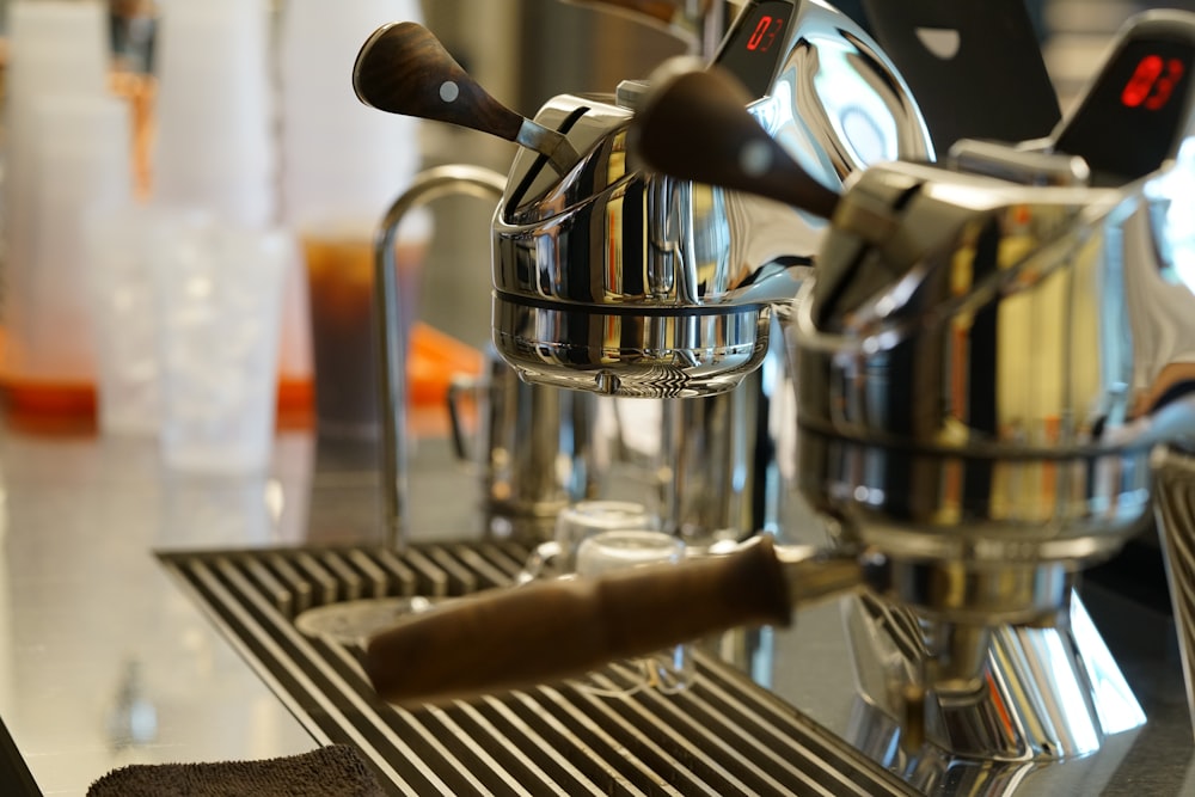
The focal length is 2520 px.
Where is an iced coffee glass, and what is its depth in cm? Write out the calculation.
Location: (350, 323)
Edge pixels: (343, 440), (355, 225)
Size in pixels = √((355 - 343)² + (440 - 225)²) = 215 px
Physical size ≈ 11.4 cm
Depth = focal length × physical size / size in pixels = 2520 × 11.4 / 215 = 133.6 cm
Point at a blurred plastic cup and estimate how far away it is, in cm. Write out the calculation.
Location: (218, 342)
Edge pixels: (218, 471), (220, 222)
Size in pixels = √((220 - 218)² + (471 - 222)²) = 249 px
Physical size ≈ 12.3 cm
Depth = focal length × physical size / size in pixels = 2520 × 12.3 / 249 = 124.5 cm
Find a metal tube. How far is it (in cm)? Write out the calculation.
Location: (396, 325)
Edge pixels: (385, 544), (435, 167)
Size in pixels = √((435 - 385)² + (544 - 167)²) = 380 px
Physical size ≈ 16.1 cm
Depth = focal length × physical size / size in pixels = 2520 × 16.1 / 380 = 106.8 cm
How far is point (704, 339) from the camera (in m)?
0.78
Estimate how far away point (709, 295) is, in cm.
77.9
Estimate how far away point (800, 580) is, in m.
0.67
